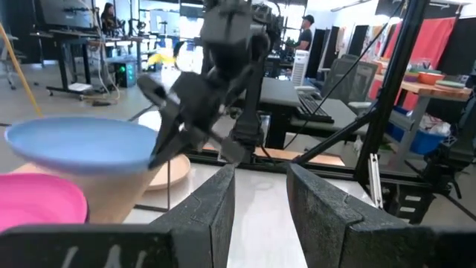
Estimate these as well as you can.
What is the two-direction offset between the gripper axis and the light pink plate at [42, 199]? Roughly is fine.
left 22 centimeters and down 9 centimeters

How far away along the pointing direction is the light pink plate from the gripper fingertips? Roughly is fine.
roughly 12 centimeters

